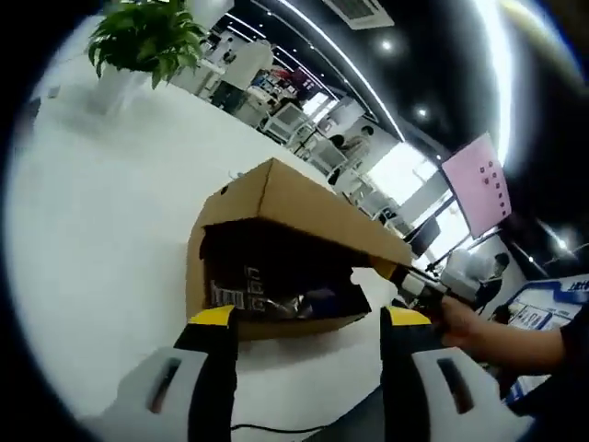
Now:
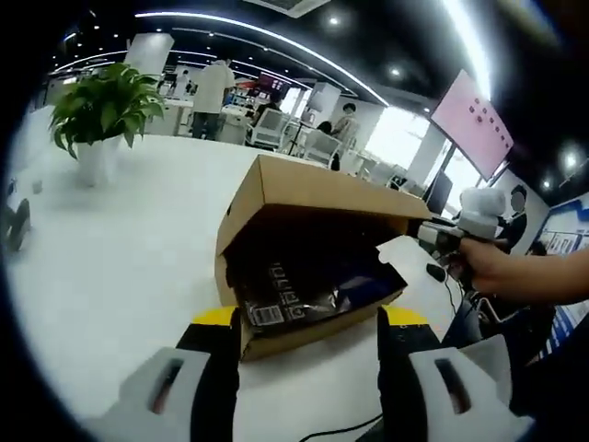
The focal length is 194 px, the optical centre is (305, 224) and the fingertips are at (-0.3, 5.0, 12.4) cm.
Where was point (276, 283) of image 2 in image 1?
[247, 269]
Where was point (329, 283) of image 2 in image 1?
[298, 287]
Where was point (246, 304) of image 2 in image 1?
[211, 282]
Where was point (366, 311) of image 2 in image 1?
[325, 324]
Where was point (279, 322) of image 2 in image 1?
[238, 309]
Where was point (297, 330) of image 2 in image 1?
[255, 322]
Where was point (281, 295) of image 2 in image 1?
[248, 282]
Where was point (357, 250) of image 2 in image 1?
[333, 263]
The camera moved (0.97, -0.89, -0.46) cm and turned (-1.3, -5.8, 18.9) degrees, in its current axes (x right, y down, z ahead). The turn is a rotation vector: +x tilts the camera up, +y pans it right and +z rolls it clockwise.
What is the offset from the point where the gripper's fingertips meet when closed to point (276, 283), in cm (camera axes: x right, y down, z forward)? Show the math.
Match in image 1: (247, 269)
Lens distortion: small
Corrected for the turn = (247, 269) rotated by (1.3, 5.8, -18.9) degrees = (284, 276)
Parallax in x = 284 − 276 = 8 px, too small to triangulate
Estimated depth ≈ 24.0 cm
Right of the camera ≈ -3.7 cm
Down from the camera ≈ 7.5 cm
From the fingertips = (right, down, depth) − fingertips = (-3.7, 7.5, 24.0) − (-0.3, 5.0, 12.4) = (-3.4, 2.5, 11.6) cm
Would closing now pinch that exact spot? no
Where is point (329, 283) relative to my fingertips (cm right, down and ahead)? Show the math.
Match in image 1: (298, 287)
Lens distortion: small
Corrected for the turn = (298, 287) rotated by (1.3, 5.8, -18.9) degrees = (337, 278)
Parallax in x = 337 − 329 = 8 px, too small to triangulate
Estimated depth ≈ 27.4 cm
Right of the camera ≈ 3.6 cm
Down from the camera ≈ 8.6 cm
From the fingertips = (right, down, depth) − fingertips = (3.6, 8.6, 27.4) − (-0.3, 5.0, 12.4) = (3.9, 3.6, 15.0) cm
Would closing now pinch that exact spot? no
